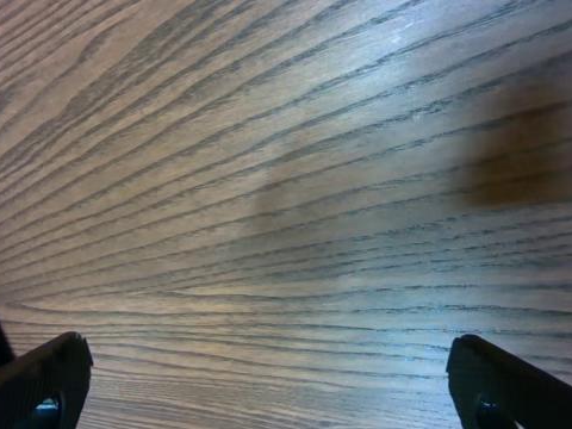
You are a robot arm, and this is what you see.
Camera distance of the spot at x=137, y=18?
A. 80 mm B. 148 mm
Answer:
B. 148 mm
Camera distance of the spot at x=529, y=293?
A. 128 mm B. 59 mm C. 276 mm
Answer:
A. 128 mm
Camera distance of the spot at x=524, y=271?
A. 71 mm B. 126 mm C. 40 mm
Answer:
B. 126 mm
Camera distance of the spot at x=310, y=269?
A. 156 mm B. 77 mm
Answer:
A. 156 mm
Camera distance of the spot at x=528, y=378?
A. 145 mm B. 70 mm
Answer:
B. 70 mm
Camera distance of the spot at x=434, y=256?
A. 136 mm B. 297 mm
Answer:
A. 136 mm
